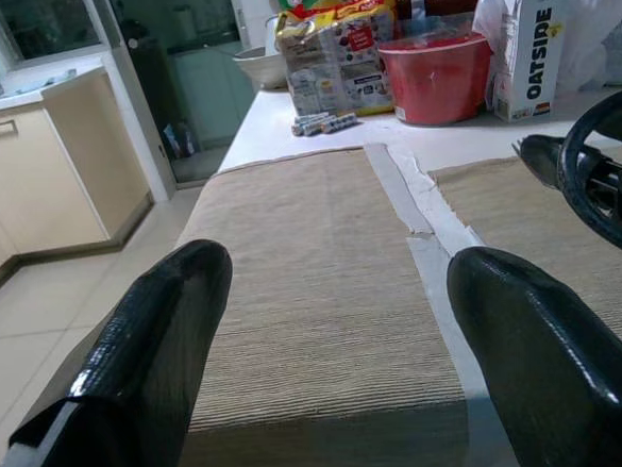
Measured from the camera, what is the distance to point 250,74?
77.1cm

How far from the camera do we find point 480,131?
1.425 ft

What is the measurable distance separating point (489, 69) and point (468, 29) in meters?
0.055

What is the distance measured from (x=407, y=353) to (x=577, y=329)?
0.147 meters

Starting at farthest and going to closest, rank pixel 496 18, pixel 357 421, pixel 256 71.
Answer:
pixel 256 71
pixel 496 18
pixel 357 421

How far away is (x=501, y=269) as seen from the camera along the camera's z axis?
8.3cm

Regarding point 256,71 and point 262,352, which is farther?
point 256,71

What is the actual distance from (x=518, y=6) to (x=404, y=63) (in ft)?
0.371

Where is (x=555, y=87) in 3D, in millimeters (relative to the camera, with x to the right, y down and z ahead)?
(251, -149, 434)

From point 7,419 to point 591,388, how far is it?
5.030ft

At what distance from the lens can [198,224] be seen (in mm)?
364

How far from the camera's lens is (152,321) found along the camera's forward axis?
66 millimetres

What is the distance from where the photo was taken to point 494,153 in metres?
0.382

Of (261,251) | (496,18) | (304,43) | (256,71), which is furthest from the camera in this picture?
(256,71)

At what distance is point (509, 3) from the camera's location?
38.4 centimetres

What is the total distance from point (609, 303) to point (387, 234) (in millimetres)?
133

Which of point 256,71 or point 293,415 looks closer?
point 293,415

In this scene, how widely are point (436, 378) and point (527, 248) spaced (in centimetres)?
11.3

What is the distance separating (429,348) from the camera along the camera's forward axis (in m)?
0.205

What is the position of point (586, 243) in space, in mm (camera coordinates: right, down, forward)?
(161, 6, 249)

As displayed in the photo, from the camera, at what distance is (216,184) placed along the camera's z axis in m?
0.438

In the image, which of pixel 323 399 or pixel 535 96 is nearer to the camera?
pixel 323 399

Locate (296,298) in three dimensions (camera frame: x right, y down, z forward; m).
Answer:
(-0.009, 0.038, 0.255)
